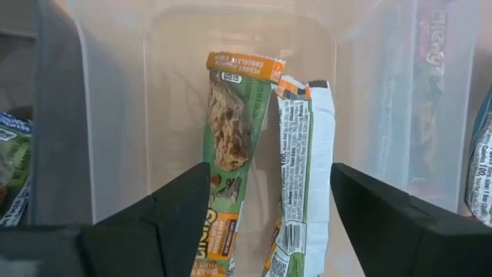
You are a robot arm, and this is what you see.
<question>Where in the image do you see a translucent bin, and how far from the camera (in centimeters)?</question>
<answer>[116, 92], 14.6 centimetres</answer>
